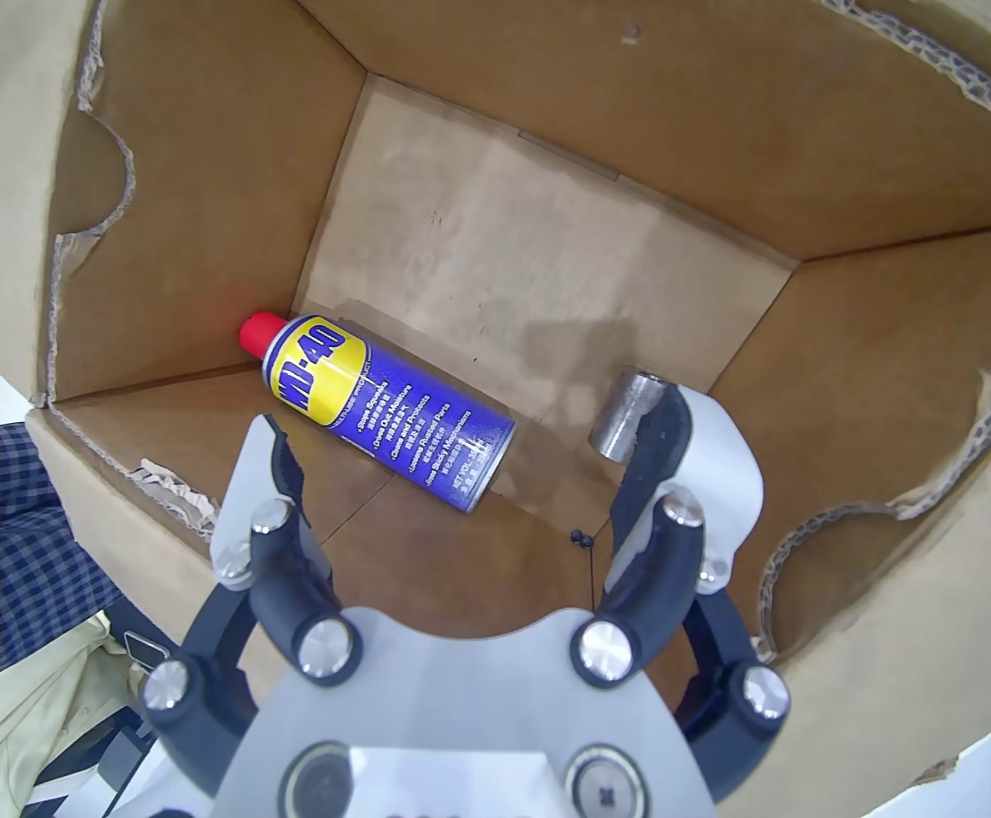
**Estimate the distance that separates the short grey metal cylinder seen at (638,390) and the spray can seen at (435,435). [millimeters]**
115 mm.

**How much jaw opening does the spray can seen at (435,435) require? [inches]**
2.4 in.

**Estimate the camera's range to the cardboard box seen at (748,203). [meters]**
0.161 m.

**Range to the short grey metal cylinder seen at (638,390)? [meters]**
0.200 m.

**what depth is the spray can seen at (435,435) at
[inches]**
8.2 in.

